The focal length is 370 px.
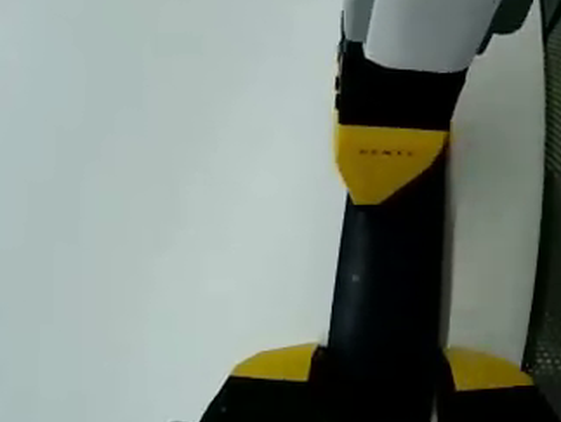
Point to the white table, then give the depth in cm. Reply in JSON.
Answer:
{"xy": [105, 171], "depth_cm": 20.0}

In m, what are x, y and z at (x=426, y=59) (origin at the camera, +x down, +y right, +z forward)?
(-0.025, 0.023, 0.054)

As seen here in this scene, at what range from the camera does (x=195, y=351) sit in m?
0.149

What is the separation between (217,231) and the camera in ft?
0.544

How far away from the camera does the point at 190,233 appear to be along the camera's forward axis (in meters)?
0.169

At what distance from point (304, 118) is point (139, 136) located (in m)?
0.099

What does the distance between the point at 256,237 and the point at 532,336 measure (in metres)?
0.124

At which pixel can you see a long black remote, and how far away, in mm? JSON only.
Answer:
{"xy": [379, 294], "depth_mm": 126}

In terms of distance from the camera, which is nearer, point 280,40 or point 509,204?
point 509,204

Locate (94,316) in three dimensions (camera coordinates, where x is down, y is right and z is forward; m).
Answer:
(0.055, -0.099, 0.169)

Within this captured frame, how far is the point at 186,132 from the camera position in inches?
7.54

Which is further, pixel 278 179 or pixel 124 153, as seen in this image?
pixel 124 153

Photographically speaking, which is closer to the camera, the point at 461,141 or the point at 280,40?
the point at 461,141

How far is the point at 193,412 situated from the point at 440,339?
0.108 m

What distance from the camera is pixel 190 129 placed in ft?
0.630

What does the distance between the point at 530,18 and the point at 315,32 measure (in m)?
0.134

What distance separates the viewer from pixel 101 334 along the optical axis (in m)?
0.164

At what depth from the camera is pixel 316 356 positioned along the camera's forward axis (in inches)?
3.98

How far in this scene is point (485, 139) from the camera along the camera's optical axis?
0.145 m
